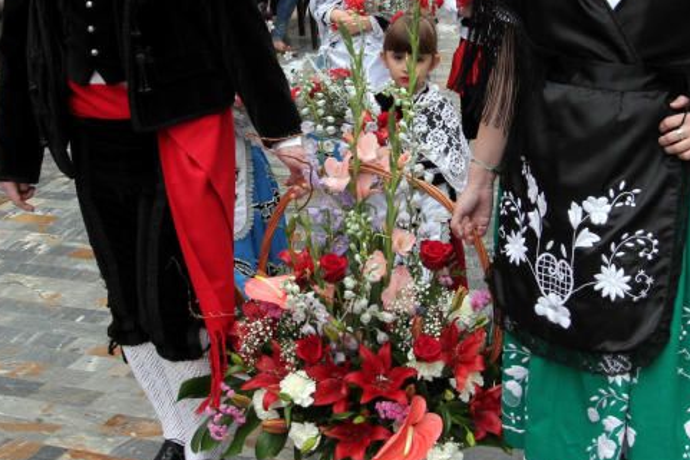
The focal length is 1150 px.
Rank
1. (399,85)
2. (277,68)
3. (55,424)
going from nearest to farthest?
(277,68) < (55,424) < (399,85)

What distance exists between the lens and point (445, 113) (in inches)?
184

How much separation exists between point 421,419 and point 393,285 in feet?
1.14

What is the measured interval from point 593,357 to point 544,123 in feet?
1.81

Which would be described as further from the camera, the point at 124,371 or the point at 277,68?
the point at 124,371

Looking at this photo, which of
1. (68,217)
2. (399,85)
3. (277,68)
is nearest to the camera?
(277,68)

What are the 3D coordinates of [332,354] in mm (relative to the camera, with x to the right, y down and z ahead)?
(-32, 323, 3014)

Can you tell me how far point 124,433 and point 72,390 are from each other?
42 cm

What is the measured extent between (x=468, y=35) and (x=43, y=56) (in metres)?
1.13

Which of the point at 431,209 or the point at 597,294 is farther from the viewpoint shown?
the point at 431,209

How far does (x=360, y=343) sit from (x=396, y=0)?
1.91 metres

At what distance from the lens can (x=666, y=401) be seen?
263 cm

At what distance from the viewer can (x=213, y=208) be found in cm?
312

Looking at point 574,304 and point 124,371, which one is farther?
point 124,371

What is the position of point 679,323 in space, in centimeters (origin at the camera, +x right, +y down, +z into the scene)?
(76, 21, 260)

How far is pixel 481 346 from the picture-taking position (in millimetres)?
2998

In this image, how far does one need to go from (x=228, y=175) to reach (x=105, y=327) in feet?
5.90

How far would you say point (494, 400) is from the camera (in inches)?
119

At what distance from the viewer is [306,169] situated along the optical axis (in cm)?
334

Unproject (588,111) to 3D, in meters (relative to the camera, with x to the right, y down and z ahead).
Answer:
(0.55, -0.27, 2.57)

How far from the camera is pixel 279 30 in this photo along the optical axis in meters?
8.40

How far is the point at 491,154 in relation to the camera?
2.90 m

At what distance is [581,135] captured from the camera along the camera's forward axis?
258 cm
